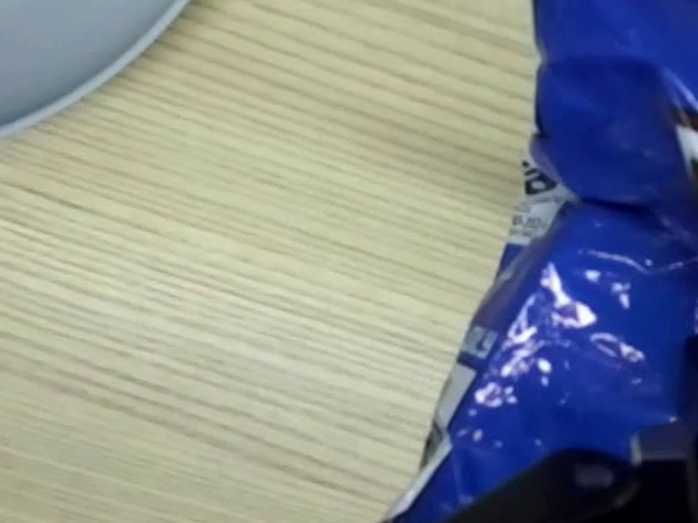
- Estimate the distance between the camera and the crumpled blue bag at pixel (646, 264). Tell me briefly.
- Looks like 6.2 inches.
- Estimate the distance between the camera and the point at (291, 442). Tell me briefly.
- Looks like 13.6 inches.
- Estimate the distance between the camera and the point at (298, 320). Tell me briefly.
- Looks like 13.1 inches.
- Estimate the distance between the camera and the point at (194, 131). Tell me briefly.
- Looks like 12.7 inches.
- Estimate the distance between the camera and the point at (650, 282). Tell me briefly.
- Looks like 6.2 inches.
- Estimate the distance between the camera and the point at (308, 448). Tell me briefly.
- Looks like 13.5 inches.
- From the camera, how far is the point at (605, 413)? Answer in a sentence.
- It's 6.2 inches away.
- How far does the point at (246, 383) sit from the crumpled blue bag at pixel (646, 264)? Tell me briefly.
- Roughly 8.1 inches.
